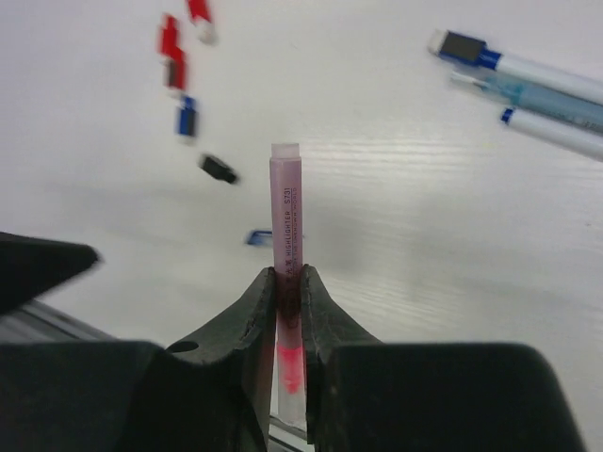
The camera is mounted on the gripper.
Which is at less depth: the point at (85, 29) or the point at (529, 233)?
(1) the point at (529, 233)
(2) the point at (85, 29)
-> 1
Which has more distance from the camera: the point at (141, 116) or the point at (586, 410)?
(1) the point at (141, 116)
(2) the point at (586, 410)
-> 1
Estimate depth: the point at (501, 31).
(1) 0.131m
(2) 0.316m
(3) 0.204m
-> 3
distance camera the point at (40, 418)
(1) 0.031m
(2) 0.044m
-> 1
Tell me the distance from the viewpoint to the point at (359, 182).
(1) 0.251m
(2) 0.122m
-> 1
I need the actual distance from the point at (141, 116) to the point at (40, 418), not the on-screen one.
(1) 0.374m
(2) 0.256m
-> 1
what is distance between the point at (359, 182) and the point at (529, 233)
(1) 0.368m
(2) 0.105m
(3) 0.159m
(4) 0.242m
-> 2
